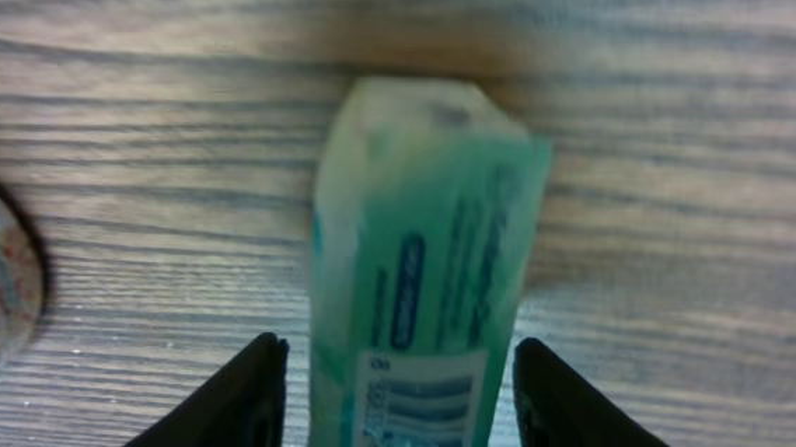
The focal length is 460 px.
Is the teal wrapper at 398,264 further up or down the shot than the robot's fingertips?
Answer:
up
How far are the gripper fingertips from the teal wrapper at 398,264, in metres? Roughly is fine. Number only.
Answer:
0.04
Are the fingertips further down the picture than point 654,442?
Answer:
no
